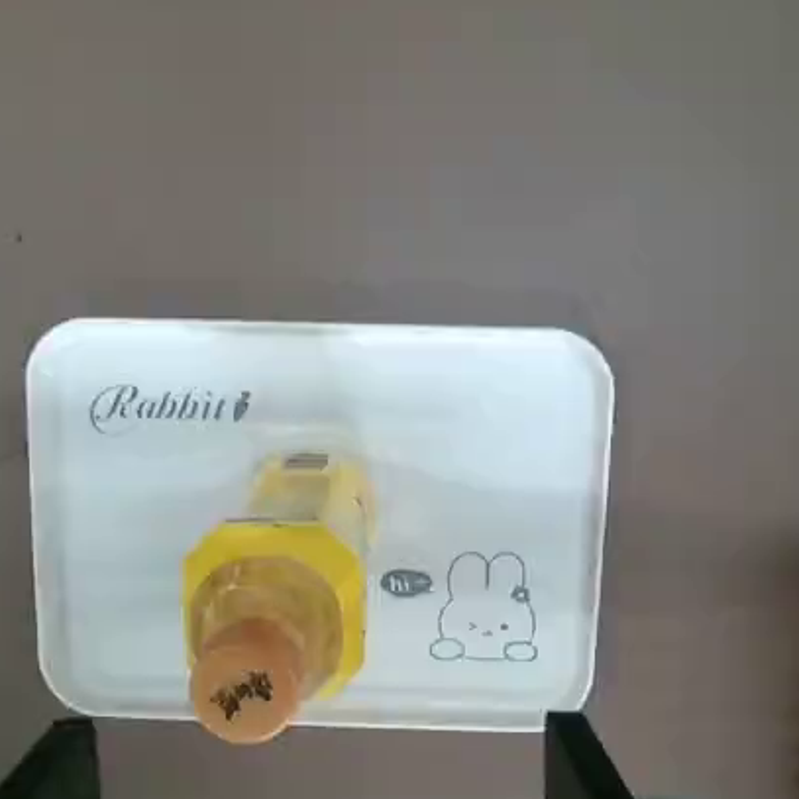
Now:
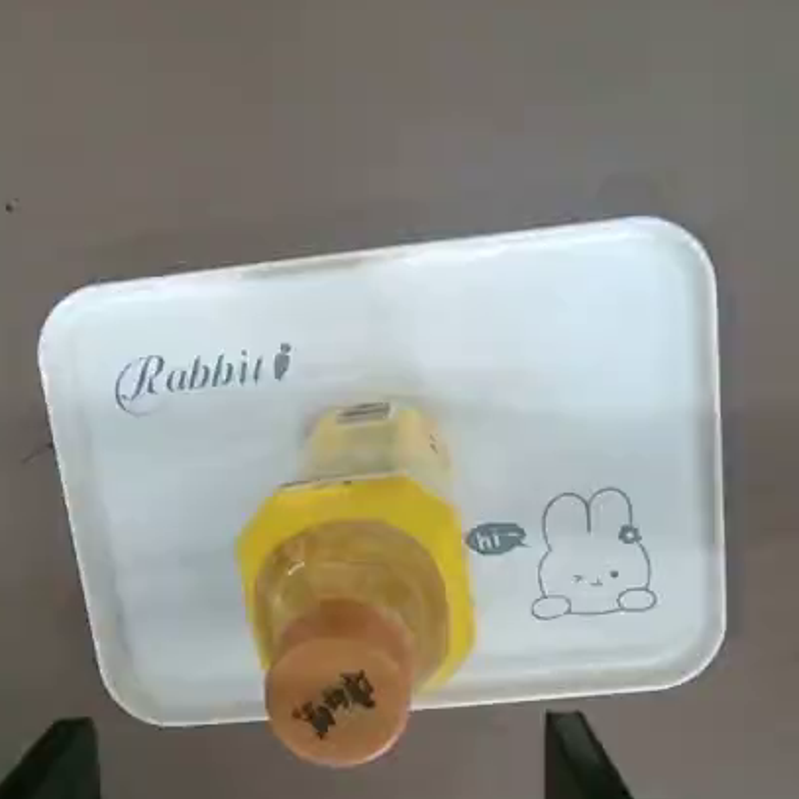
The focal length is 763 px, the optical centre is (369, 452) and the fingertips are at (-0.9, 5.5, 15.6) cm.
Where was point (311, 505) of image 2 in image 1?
[245, 539]
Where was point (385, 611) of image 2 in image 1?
[291, 631]
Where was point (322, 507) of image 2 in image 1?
[255, 542]
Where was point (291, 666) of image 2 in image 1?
[212, 663]
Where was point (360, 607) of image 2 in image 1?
[272, 626]
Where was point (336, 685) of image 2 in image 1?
[244, 680]
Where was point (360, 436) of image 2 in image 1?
[298, 483]
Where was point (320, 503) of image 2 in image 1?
[253, 539]
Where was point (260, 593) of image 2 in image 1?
[195, 606]
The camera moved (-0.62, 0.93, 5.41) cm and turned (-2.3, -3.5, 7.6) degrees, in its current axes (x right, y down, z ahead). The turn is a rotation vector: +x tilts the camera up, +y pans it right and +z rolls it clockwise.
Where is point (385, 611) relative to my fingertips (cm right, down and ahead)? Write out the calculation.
In image 1: (291, 631)
Lens distortion: small
Without the rotation = (291, 631) rotated by (2.3, 3.5, -7.6) degrees = (360, 604)
Shift in x = 360 - 385 = -25 px
Pixels from centre = 360 - 369 = -9 px
Depth = (focal length × move right - pixels from centre × move ahead) / shift = (763 × (-0.62) - (-9) × 5.41) / (-25) = (-473.06 - (-48.69)) / (-25) = -424.37 / (-25) = 17.0 cm
Right of the camera = (x - centre x) × depth / focal length = (385 - 369) × 17.0 / 763 = 0.4 cm
Down from the camera = (y - centre y) × depth / focal length = (611 - 452) × 17.0 / 763 = 3.5 cm
Offset = (right, down, depth) - fingertips = (0.4, 3.5, 17.0) - (-0.9, 5.5, 15.6) = (1.3, -2.0, 1.4) cm
Between the fingers? no
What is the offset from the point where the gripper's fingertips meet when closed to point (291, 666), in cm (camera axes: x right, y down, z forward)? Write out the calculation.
In image 1: (212, 663)
Lens distortion: small
Without the rotation = (212, 663) rotated by (2.3, 3.5, -7.6) degrees = (288, 644)
Shift in y = 644 - 666 = -22 px
Pixels from centre = 644 - 452 = 192 px
Depth = (focal length × move down - pixels from centre × move ahead) / shift = (763 × 0.93 - 192 × 5.41) / (-22) = (709.59 - 1038.72) / (-22) = -329.13 / (-22) = 15.0 cm
Right of the camera = (x - centre x) × depth / focal length = (291 - 369) × 15.0 / 763 = -1.5 cm
Down from the camera = (y - centre y) × depth / focal length = (666 - 452) × 15.0 / 763 = 4.2 cm
Offset = (right, down, depth) - fingertips = (-1.5, 4.2, 15.0) - (-0.9, 5.5, 15.6) = (-0.6, -1.3, -0.6) cm
Between the fingers? maybe
